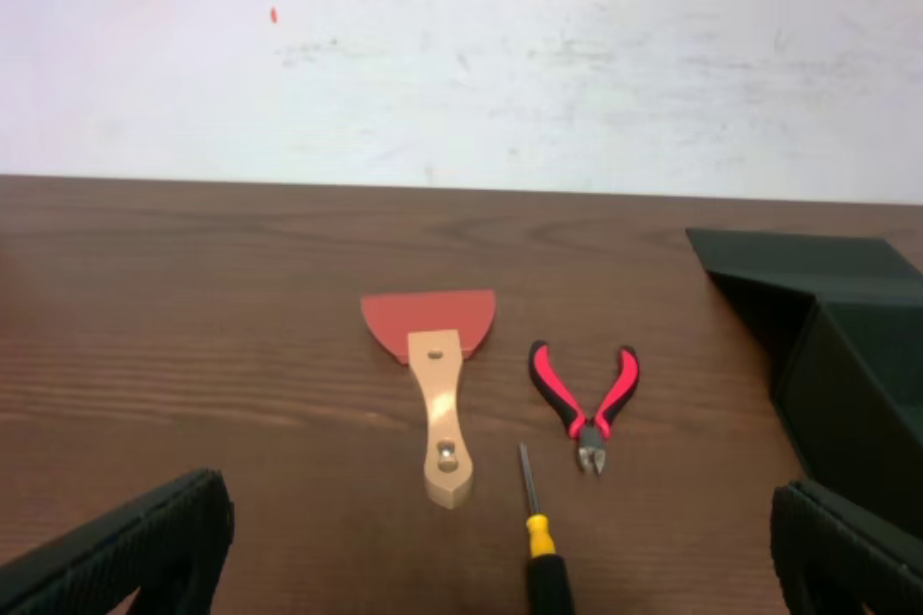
After mirroring the image top-to-bottom, on which side of the gripper, left or right, would the wooden handle sit?
Left.
Which side of the gripper, right or left, faces toward the wooden handle in the camera image?
Left.
